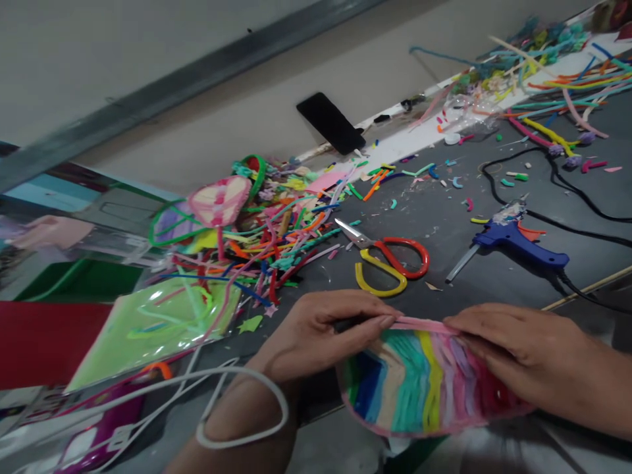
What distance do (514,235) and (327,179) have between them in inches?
17.77

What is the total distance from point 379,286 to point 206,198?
1.628ft

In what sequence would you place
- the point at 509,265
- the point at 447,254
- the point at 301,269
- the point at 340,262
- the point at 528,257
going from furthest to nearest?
the point at 301,269, the point at 340,262, the point at 447,254, the point at 509,265, the point at 528,257

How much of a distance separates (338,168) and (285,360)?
0.517 meters

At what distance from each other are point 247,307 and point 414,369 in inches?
12.24

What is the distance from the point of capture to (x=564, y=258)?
0.134 metres

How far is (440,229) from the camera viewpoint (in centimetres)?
27.6

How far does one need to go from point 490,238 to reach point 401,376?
0.222 m

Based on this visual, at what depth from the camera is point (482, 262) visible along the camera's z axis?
0.684ft

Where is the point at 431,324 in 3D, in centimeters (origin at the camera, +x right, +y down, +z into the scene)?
(9.4, 10.3, 16.1)

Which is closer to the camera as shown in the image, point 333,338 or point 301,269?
point 333,338

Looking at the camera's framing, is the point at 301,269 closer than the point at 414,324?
No

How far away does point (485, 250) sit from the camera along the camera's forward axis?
0.213 m

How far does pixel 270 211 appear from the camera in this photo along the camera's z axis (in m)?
0.555

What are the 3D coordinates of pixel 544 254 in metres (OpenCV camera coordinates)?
(0.231, 0.026, 0.147)

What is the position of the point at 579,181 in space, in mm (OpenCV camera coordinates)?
(346, -106, 170)

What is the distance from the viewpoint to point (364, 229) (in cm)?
37.7

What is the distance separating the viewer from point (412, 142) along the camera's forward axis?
453 mm

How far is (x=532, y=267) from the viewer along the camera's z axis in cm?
16.2

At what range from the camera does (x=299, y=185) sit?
1.851 feet

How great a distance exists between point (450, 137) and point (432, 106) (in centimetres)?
16.0

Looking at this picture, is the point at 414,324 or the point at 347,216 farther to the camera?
the point at 347,216

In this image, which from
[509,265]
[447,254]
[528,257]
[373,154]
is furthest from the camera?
[373,154]
